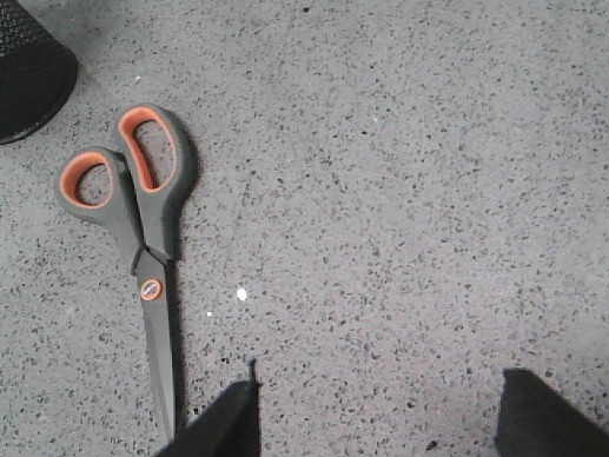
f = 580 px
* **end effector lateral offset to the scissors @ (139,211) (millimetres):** left by 124
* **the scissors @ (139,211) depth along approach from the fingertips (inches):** 7.7
